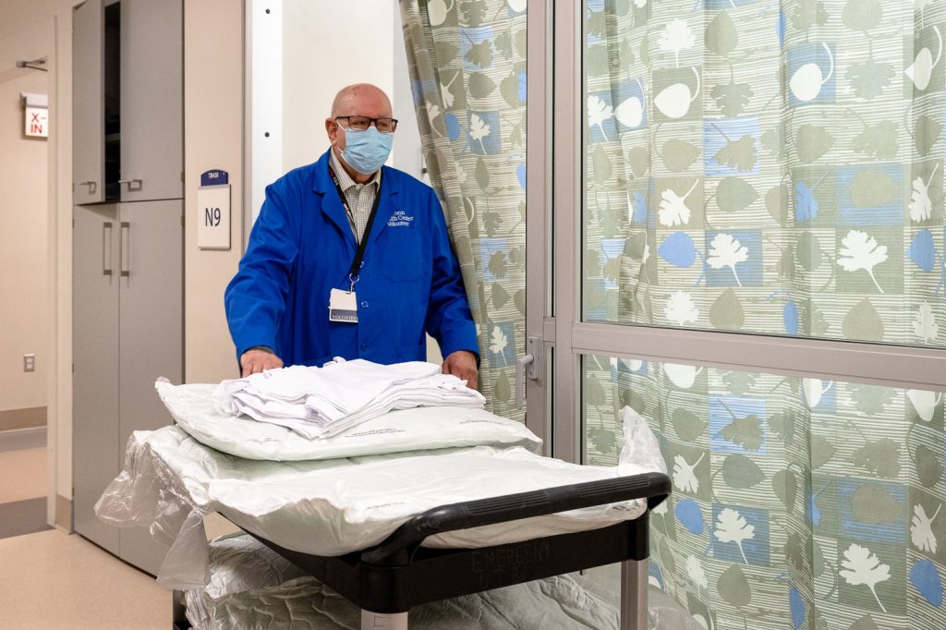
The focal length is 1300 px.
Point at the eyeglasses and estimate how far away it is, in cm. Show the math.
Pixel: (367, 123)
Edge pixels: (335, 118), (396, 126)
Apparent size = √((396 − 335)² + (126 − 118)²) = 62 px
True size ≈ 15.4 cm
Distance from the camera = focal length × true size / apparent size = 1300 × 15.4 / 62 = 322.9 cm
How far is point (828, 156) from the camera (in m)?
2.551
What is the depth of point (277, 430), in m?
2.423
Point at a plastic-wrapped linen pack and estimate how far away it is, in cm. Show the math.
Pixel: (342, 493)
Edge pixels: (95, 507), (663, 469)
Apparent size = √((663 − 95)² + (507 − 469)²) = 569 px
True size ≈ 97.1 cm
Distance from the camera = focal length × true size / apparent size = 1300 × 97.1 / 569 = 221.8 cm
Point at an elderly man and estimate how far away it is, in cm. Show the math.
Pixel: (349, 260)
Edge pixels: (344, 356), (360, 83)
Apparent size = √((360 − 344)² + (356 − 83)²) = 273 px
True size ≈ 67.6 cm
Distance from the camera = focal length × true size / apparent size = 1300 × 67.6 / 273 = 321.9 cm
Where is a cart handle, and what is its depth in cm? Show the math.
Pixel: (515, 512)
Edge pixels: (361, 554), (668, 478)
Apparent size = √((668 − 361)² + (554 − 478)²) = 316 px
True size ≈ 49.7 cm
Distance from the camera = focal length × true size / apparent size = 1300 × 49.7 / 316 = 204.5 cm
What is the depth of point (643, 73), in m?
2.841
